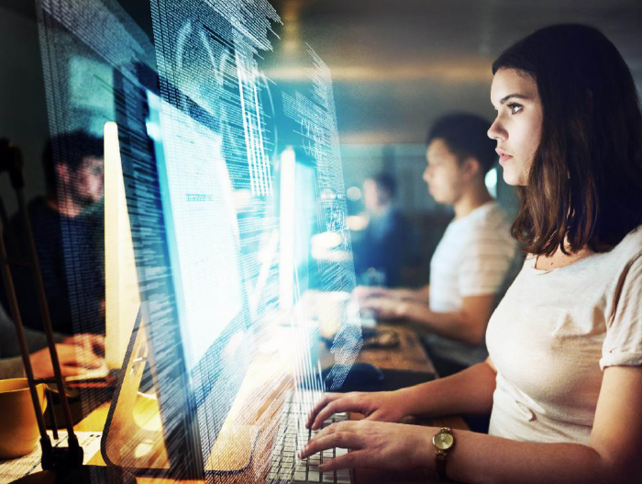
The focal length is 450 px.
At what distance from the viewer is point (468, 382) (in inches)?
32.3

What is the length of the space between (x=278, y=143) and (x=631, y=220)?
54 cm

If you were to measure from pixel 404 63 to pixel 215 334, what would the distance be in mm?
587

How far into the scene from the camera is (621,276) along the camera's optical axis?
2.04 ft

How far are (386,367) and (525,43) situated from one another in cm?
61

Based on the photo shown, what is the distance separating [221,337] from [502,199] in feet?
1.97

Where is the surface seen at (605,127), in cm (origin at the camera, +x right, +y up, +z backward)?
(44, 18, -69)

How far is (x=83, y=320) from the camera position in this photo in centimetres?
63

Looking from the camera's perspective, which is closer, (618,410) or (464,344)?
(618,410)

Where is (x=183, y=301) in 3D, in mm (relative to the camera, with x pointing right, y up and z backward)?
(-159, -69, -521)

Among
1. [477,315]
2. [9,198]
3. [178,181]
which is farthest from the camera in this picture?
[9,198]

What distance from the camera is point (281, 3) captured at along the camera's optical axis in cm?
77

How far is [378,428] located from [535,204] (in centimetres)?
45

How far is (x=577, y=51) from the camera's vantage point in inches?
28.2

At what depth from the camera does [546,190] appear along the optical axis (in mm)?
713

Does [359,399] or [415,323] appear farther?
[415,323]

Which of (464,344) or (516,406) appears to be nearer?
(516,406)

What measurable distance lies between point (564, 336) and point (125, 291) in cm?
63

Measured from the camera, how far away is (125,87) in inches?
23.7

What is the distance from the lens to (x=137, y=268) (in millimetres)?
568

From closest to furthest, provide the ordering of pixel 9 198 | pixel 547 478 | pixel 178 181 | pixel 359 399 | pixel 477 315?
pixel 178 181 → pixel 547 478 → pixel 359 399 → pixel 477 315 → pixel 9 198

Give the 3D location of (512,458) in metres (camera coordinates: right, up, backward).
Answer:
(0.27, -0.31, -0.64)

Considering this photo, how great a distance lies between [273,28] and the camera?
2.46 ft
